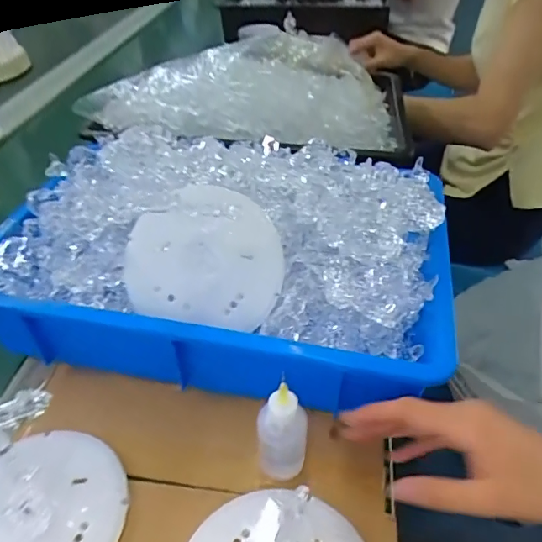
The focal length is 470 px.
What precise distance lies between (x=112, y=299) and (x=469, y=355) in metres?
0.794

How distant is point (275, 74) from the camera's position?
22.17 inches

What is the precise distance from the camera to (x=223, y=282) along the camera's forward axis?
0.377 metres

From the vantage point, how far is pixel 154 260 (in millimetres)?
387

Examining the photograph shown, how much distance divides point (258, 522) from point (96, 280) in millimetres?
230

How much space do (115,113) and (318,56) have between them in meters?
0.271

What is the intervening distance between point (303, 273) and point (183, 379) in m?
0.136

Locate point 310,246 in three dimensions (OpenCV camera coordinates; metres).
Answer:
(0.032, -0.020, 0.382)

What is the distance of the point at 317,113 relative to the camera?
1.916 feet

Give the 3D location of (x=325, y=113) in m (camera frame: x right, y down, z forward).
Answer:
(0.068, -0.197, 0.589)

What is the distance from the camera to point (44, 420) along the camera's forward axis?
1.266 feet

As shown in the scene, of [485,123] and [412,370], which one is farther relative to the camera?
[485,123]

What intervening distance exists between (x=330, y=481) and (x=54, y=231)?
328mm

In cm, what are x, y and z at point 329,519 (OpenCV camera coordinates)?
(4.1, 17.2, 32.4)

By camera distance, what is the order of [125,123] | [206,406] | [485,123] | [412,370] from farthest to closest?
1. [485,123]
2. [125,123]
3. [206,406]
4. [412,370]

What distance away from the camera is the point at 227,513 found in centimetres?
33.2

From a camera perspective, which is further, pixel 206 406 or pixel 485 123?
pixel 485 123

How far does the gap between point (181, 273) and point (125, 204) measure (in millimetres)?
104

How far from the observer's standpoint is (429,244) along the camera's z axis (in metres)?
0.420

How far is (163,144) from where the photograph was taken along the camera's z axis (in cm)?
45.0

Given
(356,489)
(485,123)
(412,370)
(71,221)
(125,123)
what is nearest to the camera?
(412,370)

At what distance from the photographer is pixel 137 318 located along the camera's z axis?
0.359 metres
